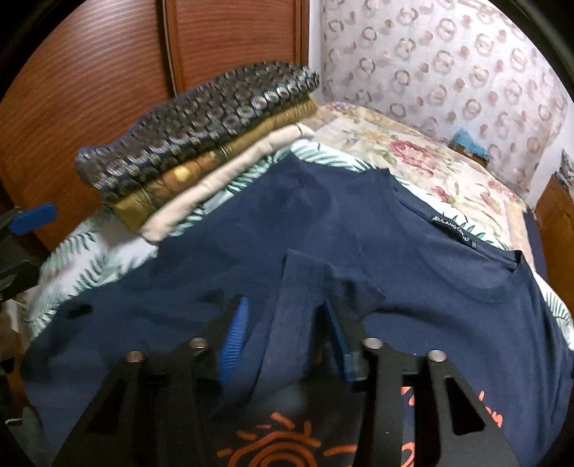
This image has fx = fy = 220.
How far away from the viewer does the spot at (319,366) sit?
[a] 10.2 cm
[b] 7.2 cm
[c] 14.4 cm

[a] 10.2 cm

Based on this photo, what's the distance between the navy T-shirt at (287,215) and the spot at (319,366)?
[a] 11.0 cm
[b] 17.8 cm
[c] 6.8 cm
[d] 4.2 cm

[a] 11.0 cm

Say the depth of the spot at (176,126).
[a] 8.6 cm
[b] 18.0 cm

[b] 18.0 cm

Along the viewing direction, how far away is the spot at (124,249)?
[a] 68.6 cm
[b] 16.7 cm
[c] 139.0 cm
[d] 33.9 cm

[b] 16.7 cm

How far away from the viewer does the navy T-shirt at (287,215) sit?
[a] 17.0 cm
[b] 6.8 cm
[c] 4.3 cm
[d] 10.8 cm

[a] 17.0 cm

Between the spot at (252,389) and the spot at (124,249), how far is it?
[a] 30.8 cm
[b] 16.6 cm

[b] 16.6 cm

